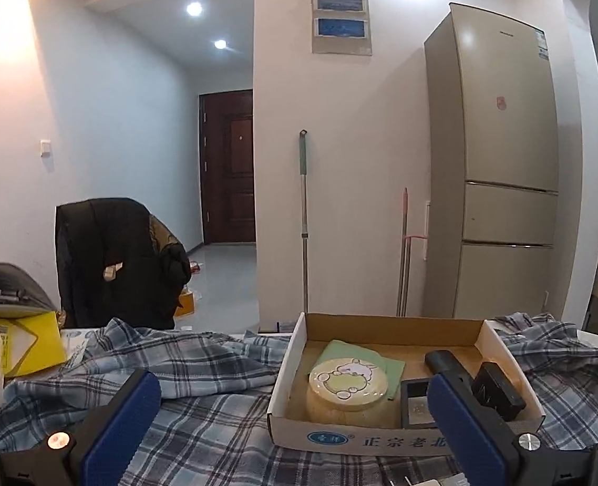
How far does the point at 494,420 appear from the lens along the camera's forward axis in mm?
69

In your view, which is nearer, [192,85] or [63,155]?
[63,155]

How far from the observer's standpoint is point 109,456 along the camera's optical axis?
60 mm

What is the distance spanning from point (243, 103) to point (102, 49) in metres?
2.40

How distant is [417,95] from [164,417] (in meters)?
1.81

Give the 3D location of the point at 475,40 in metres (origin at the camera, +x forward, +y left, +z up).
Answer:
(1.032, -0.748, 0.892)

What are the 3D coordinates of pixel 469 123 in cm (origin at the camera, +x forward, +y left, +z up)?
(112.0, -68.6, 50.3)

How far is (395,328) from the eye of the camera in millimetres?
378

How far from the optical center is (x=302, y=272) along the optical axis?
1764 millimetres

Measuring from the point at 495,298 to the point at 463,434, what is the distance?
1458 mm

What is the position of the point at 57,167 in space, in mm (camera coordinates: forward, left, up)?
(1597, 1520, 527)

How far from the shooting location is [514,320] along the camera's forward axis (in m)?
0.43

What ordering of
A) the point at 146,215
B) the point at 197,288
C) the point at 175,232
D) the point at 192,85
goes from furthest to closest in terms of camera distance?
the point at 192,85, the point at 175,232, the point at 197,288, the point at 146,215

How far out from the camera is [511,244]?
3.933 feet

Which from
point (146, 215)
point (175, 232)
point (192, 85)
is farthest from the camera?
point (192, 85)

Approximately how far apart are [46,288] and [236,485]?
198.5 cm

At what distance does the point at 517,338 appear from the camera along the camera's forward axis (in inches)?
13.95

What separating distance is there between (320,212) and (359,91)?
69.9cm

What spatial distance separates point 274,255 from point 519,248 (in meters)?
1.25

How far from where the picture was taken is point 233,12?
225.7 cm

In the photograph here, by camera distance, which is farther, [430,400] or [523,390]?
[523,390]

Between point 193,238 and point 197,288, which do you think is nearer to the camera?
point 197,288

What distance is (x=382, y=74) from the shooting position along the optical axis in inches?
61.08
